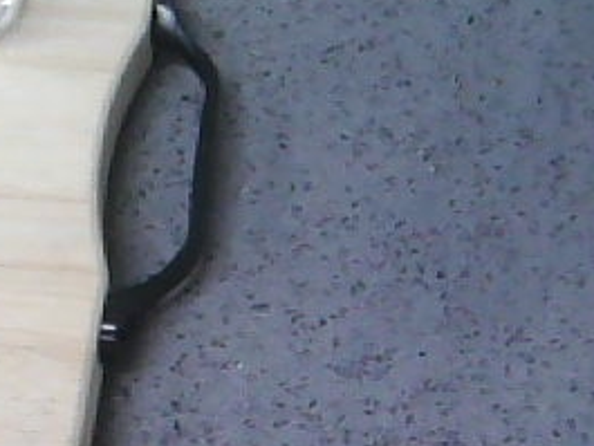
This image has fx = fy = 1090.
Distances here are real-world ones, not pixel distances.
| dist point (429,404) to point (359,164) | 7 centimetres |
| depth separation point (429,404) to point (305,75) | 6 centimetres |
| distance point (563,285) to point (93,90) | 13 centimetres |
